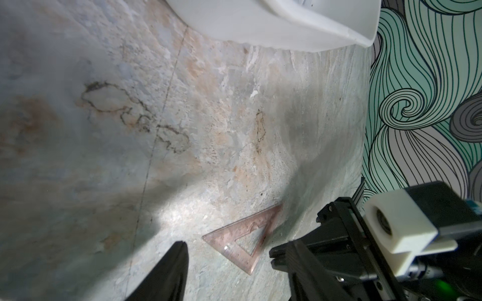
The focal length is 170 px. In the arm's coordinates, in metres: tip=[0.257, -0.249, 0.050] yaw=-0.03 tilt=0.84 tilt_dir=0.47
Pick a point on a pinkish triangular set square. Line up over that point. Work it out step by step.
Pinkish triangular set square: pixel (229, 250)
Going straight down, the gripper lands at: (197, 221)
Error right in the picture: about 0.033 m
Error up in the picture: about -0.038 m
Picture right, in the arm's axes = (cos(yaw), sin(yaw)) = (cos(-0.03), sin(-0.03)) = (1.000, -0.030)
Picture up, in the arm's axes = (-sin(yaw), cos(yaw)) = (0.030, 1.000)
Move = error right * picture right + error up * picture up = 0.033 * (1.000, -0.030) + (-0.038) * (0.030, 1.000) = (0.032, -0.039) m
New position = tip + move = (0.257, -0.249) + (0.032, -0.039) = (0.289, -0.288) m
Length of the move = sqrt(0.032^2 + (-0.039)^2) = 0.050 m
Lined up to begin with (within 0.02 m)? 0.050 >= 0.02, so no
